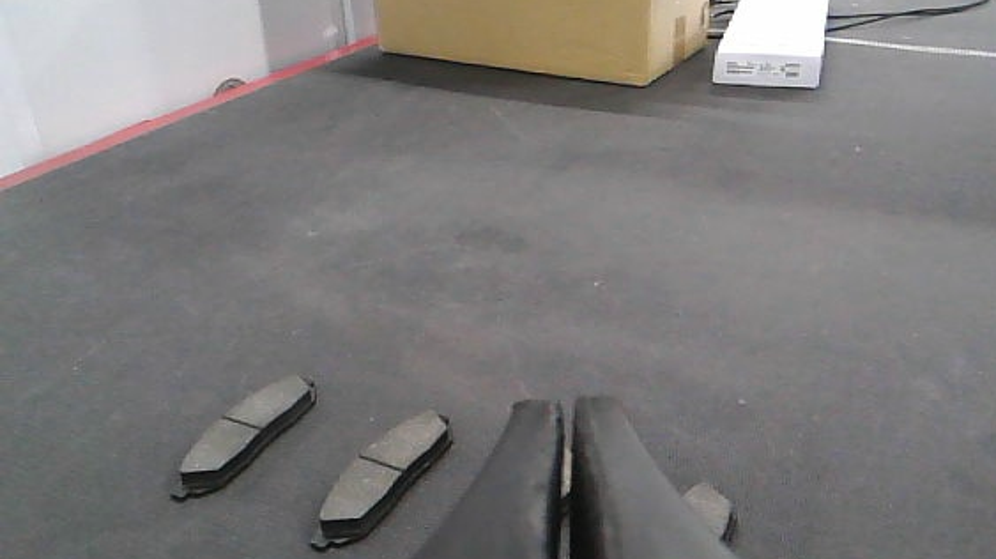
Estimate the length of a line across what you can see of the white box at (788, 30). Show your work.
True size ~ 13.8 cm
Opposite edges: (728, 25), (823, 34)
Size in pixels = sqrt((823 - 728)**2 + (34 - 25)**2) = 95 px
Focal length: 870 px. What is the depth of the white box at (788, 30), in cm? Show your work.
Depth = focal length * true size / size in pixels = 870 * 13.8 / 95 = 126.4 cm
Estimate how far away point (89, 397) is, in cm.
59.1
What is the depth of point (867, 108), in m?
1.102
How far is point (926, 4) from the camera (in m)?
1.635
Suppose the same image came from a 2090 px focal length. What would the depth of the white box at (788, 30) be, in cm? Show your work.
Depth = focal length * true size / size in pixels = 2090 * 13.8 / 95 = 303.6 cm
